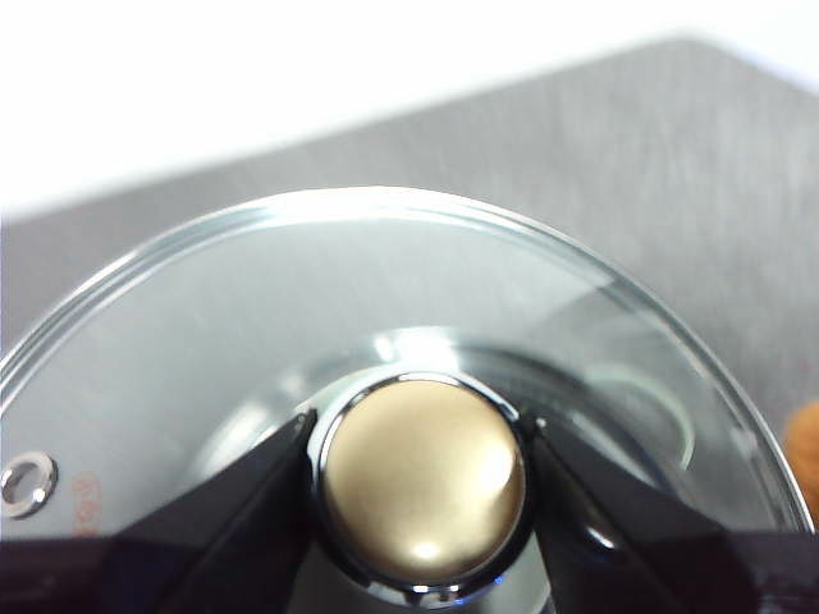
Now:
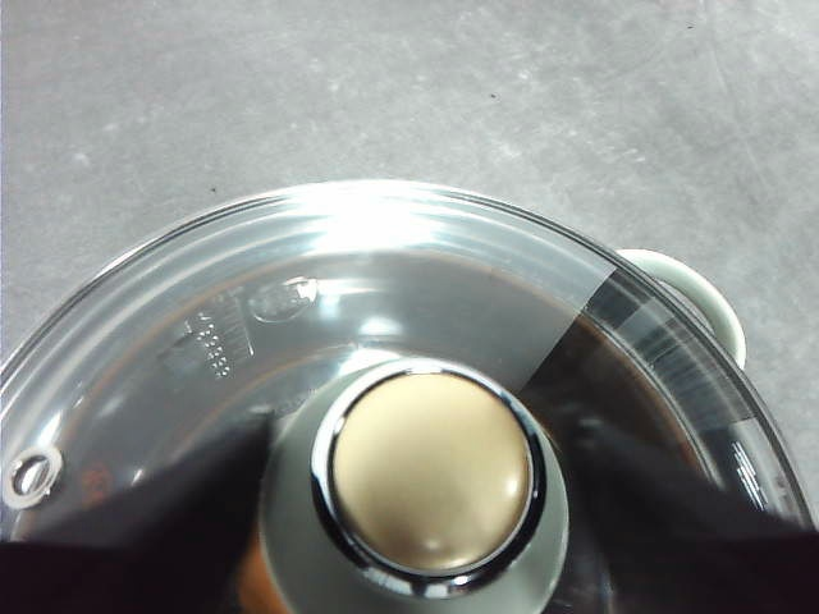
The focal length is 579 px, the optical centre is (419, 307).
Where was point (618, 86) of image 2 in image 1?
[602, 241]
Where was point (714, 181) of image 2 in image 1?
[686, 311]
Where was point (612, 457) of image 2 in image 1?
on the gripper
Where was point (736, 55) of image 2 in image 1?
[699, 209]
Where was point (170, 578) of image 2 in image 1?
on the gripper
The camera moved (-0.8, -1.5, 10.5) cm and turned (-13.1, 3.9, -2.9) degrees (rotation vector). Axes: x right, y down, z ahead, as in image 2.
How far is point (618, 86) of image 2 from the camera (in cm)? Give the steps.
Match in image 1: (602, 241)
Lens distortion: small
With the camera's turn undone = (602, 241) rotated by (13.1, -3.9, 2.9) degrees = (574, 112)
Parallax in x = 574 - 618 = -44 px
Pixels from centre = 574 - 419 = 155 px
Depth = (focal length * move right - pixels from centre * move ahead) / parallax = (579 * (-0.8) - 155 * 10.5) / (-44) = (-463.2 - 1627.5) / (-44) = -2090.7 / (-44) = 47.5 cm
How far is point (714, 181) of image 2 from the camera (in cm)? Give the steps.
Match in image 1: (686, 311)
Lens distortion: small
With the camera's turn undone = (686, 311) rotated by (13.1, -3.9, 2.9) degrees = (648, 191)
Parallax in x = 648 - 714 = -66 px
Pixels from centre = 648 - 419 = 229 px
Depth = (focal length * move right - pixels from centre * move ahead) / parallax = (579 * (-0.8) - 229 * 10.5) / (-66) = (-463.2 - 2404.5) / (-66) = -2867.7 / (-66) = 43.4 cm
